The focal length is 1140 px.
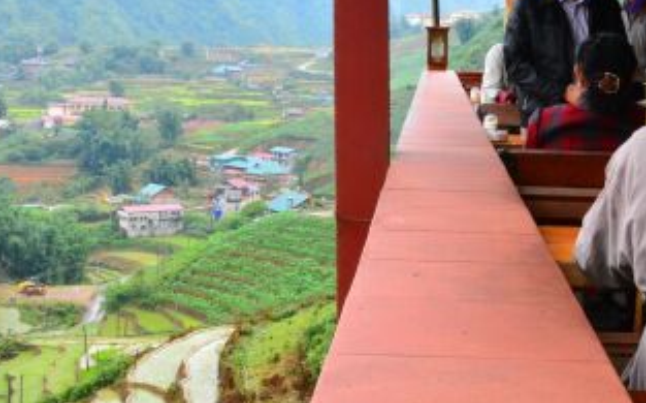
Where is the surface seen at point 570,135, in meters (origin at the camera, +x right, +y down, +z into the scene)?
(0.92, -0.24, 4.20)

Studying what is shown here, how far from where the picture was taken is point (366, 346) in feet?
6.93

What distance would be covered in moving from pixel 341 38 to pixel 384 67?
0.66ft

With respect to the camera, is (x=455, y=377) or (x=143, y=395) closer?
(x=455, y=377)

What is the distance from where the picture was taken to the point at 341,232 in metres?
4.44

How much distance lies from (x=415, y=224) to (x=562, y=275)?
668 mm

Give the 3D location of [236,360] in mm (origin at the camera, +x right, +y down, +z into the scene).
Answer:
(-3192, 5916, 43756)

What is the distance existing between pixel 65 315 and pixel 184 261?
740cm

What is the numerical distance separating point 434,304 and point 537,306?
0.22 m

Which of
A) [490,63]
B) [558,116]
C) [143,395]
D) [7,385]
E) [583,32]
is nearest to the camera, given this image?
[558,116]

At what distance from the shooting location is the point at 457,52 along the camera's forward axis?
2449 inches

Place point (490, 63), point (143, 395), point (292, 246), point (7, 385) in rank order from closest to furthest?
1. point (490, 63)
2. point (143, 395)
3. point (7, 385)
4. point (292, 246)

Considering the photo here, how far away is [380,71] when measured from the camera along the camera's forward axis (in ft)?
14.4

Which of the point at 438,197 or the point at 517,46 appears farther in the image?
the point at 517,46

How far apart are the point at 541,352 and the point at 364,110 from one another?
2.37 metres

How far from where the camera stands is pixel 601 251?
2327 millimetres

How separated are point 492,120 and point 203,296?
5527 centimetres

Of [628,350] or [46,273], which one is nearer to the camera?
[628,350]

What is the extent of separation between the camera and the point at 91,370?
49115mm

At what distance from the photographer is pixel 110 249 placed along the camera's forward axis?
245ft

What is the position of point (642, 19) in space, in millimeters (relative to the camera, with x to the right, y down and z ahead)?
(2278, -1292, 7925)

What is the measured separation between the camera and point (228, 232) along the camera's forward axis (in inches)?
2873

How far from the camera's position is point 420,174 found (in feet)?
13.6
